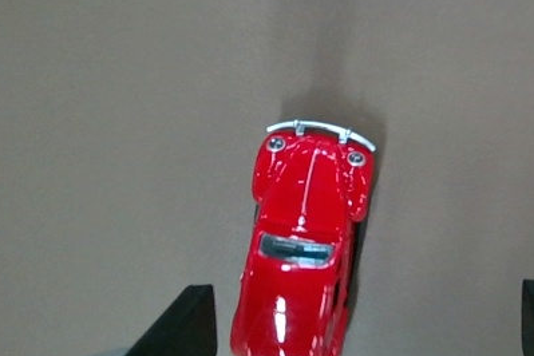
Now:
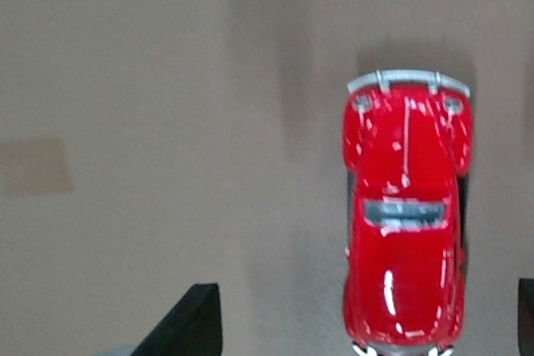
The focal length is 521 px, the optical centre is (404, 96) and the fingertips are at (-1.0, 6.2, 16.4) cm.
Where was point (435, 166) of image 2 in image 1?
[330, 210]
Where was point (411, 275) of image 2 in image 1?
[295, 305]
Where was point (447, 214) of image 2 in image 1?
[335, 254]
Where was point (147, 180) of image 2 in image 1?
[69, 181]
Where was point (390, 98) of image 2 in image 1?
[302, 142]
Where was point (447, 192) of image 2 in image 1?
[338, 234]
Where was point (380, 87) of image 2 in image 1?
[296, 131]
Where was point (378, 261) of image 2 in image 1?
[265, 289]
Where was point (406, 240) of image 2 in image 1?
[293, 273]
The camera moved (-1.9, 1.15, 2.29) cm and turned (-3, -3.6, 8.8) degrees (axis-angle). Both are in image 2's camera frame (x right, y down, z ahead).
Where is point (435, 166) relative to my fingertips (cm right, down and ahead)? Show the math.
In image 1: (330, 210)
Lens distortion: small
With the camera's turn undone = (330, 210) rotated by (3, 3.6, -8.8) degrees = (380, 189)
Disparity in x = 380 - 435 = -55 px
Pixels from centre = 380 - 404 = -24 px
Depth = (focal length · move right - pixels from centre · move ahead) / disparity = (521 · (-1.9) - (-24) · 2.29) / (-55) = (-989.9 - (-54.96)) / (-55) = -934.94 / (-55) = 17.0 cm
Right of the camera = (x - centre x) · depth / focal length = (435 - 404) · 17.0 / 521 = 1.0 cm
Down from the camera = (y - centre y) · depth / focal length = (166 - 96) · 17.0 / 521 = 2.3 cm
Offset = (right, down, depth) - fingertips = (1.0, 2.3, 17.0) - (-1.0, 6.2, 16.4) = (2.0, -3.9, 0.6) cm
Between the fingers? no
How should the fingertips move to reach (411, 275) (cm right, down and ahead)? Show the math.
In image 1: (295, 305)
Lens distortion: small
With the camera's turn undone = (295, 305) rotated by (3, 3.6, -8.8) degrees = (361, 284)
Disparity in x = 361 - 411 = -50 px
Pixels from centre = 361 - 404 = -43 px
Depth = (focal length · move right - pixels from centre · move ahead) / disparity = (521 · (-1.9) - (-43) · 2.29) / (-50) = (-989.9 - (-98.47)) / (-50) = -891.43 / (-50) = 17.8 cm
Right of the camera = (x - centre x) · depth / focal length = (411 - 404) · 17.8 / 521 = 0.2 cm
Down from the camera = (y - centre y) · depth / focal length = (275 - 96) · 17.8 / 521 = 6.1 cm
Offset = (right, down, depth) - fingertips = (0.2, 6.1, 17.8) - (-1.0, 6.2, 16.4) = (1.2, -0.1, 1.4) cm
Between the fingers? maybe
